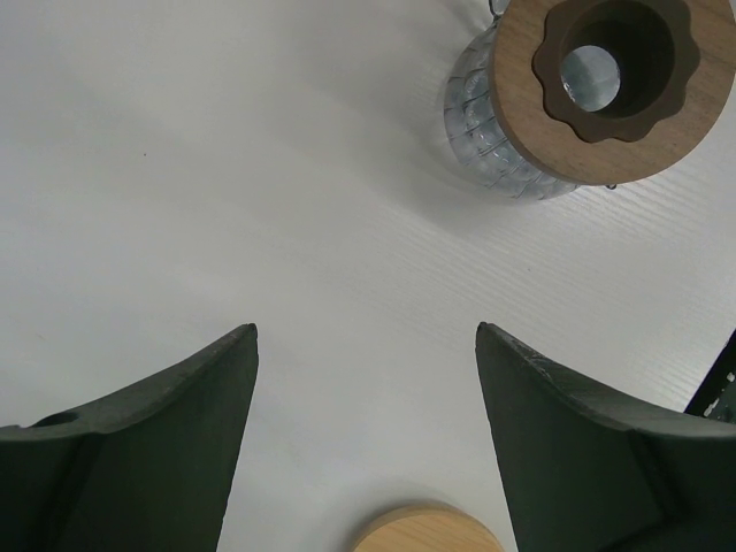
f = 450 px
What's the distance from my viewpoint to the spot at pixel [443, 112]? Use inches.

11.4 in.

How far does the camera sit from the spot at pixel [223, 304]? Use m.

0.305 m.

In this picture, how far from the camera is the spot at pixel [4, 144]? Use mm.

295 mm.

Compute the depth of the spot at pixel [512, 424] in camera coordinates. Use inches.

4.4 in.

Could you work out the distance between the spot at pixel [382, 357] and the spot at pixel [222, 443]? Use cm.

20.0 cm.

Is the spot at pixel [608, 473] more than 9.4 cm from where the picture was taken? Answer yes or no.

No.

